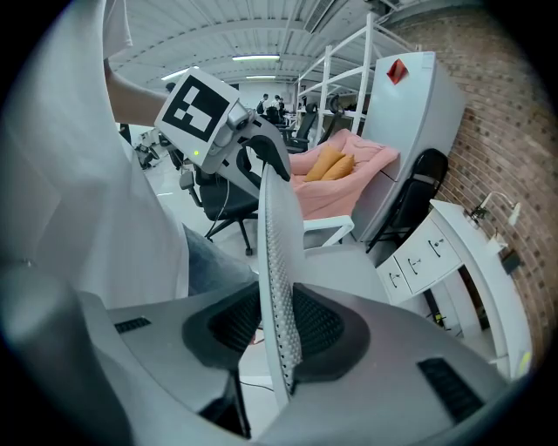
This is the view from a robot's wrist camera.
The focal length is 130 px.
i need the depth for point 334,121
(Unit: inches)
Roughly 36.6 inches.
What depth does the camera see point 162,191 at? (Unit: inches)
Roughly 70.8 inches.
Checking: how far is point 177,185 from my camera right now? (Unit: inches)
Roughly 74.3 inches.
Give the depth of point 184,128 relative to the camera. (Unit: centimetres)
Roughly 10.4 centimetres.
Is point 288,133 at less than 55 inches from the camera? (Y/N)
N.
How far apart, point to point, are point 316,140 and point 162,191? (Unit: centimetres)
Roughly 268.5 centimetres.
